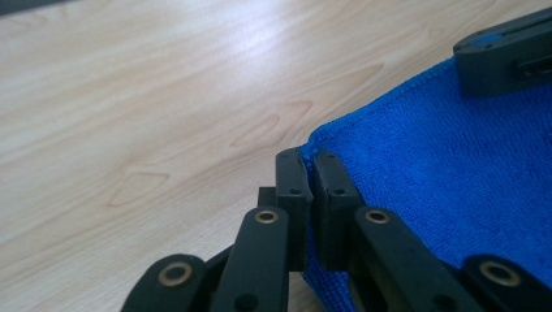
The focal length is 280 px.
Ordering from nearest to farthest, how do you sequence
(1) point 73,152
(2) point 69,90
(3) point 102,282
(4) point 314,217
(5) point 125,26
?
1. (4) point 314,217
2. (3) point 102,282
3. (1) point 73,152
4. (2) point 69,90
5. (5) point 125,26

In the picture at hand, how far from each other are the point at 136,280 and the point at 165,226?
25 mm

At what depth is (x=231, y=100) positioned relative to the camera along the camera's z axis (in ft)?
0.598

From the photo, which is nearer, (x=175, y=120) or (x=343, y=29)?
(x=175, y=120)

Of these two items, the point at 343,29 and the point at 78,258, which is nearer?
the point at 78,258

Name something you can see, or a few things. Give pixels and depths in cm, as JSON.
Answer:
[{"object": "cloth", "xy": [441, 176], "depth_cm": 13.1}]

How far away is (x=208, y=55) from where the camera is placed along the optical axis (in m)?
0.204

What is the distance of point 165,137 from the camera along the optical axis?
0.163 meters

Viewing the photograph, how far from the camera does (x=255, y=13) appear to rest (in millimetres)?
236

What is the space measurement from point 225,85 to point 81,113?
0.088 m

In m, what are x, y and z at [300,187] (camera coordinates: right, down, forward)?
(0.007, 0.009, 0.080)

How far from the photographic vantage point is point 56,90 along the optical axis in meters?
0.176

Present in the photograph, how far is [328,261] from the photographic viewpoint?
0.076m

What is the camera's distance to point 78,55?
7.62 inches

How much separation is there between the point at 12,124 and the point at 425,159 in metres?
0.222

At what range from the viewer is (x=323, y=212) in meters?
0.077

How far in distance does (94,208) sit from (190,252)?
0.054 metres

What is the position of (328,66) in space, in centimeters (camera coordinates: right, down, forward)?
(3.8, -6.6, 20.7)
